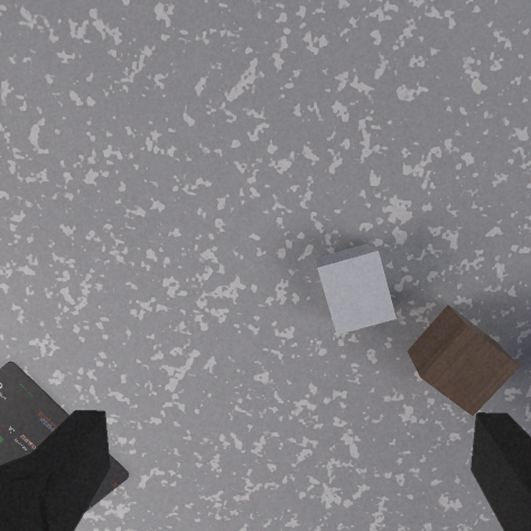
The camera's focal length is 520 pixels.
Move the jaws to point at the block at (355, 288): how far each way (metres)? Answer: Right by 0.028 m, up by 0.011 m
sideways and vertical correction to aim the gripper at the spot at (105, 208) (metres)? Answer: Left by 0.087 m, up by 0.042 m
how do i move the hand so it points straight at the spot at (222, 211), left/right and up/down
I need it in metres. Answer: Left by 0.032 m, up by 0.042 m
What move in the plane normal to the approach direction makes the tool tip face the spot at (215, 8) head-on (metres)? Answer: Left by 0.033 m, up by 0.128 m
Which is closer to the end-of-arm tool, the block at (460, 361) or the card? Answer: The block
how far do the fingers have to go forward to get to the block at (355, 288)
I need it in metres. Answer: 0.103 m
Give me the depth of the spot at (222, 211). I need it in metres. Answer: 0.243 m
